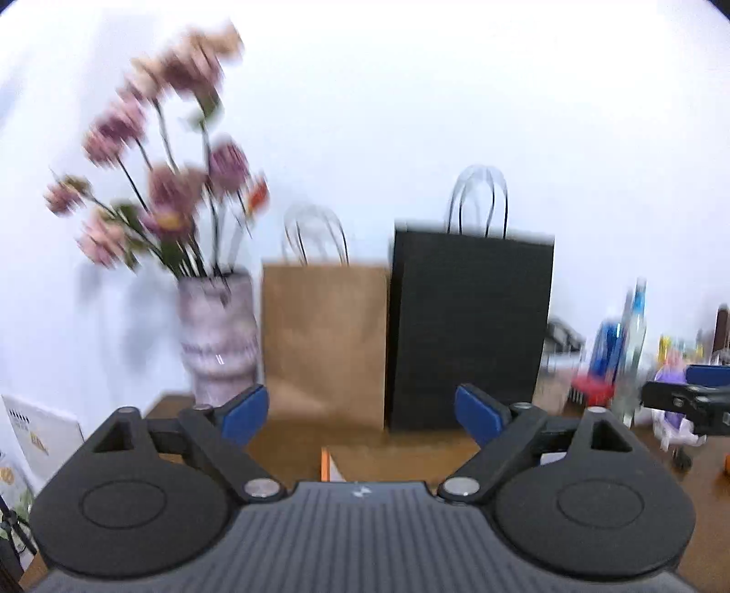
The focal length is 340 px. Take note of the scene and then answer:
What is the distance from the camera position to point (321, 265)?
0.533m

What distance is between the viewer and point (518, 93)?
527 millimetres

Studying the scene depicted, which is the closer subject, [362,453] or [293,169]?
[362,453]

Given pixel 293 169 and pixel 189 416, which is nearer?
pixel 189 416

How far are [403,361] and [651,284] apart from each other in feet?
2.289

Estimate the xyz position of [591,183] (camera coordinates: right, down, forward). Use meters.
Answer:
(0.484, -0.258, 0.573)

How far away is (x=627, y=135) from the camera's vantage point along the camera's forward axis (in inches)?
21.66

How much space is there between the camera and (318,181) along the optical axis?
0.549 metres

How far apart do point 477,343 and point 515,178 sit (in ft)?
1.059

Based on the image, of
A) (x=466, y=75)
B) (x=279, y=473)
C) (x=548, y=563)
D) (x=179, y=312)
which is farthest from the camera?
(x=466, y=75)

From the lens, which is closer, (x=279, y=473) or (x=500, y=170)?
(x=279, y=473)

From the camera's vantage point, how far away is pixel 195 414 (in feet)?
0.292

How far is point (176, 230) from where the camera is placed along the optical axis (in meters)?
0.366

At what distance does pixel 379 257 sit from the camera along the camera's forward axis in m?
0.581

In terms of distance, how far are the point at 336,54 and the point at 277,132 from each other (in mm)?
189

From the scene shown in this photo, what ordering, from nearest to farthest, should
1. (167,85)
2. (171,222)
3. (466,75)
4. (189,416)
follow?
(189,416) → (167,85) → (171,222) → (466,75)

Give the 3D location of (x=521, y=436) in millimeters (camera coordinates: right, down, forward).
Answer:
(41, 35, 78)

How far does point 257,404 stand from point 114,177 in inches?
25.96

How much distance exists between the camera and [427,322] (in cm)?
50.1

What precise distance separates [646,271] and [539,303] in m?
0.441

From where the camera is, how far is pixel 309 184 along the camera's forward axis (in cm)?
54.9

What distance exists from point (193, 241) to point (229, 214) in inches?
5.97

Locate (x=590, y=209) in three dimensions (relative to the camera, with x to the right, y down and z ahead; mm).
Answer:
(482, -201, 586)
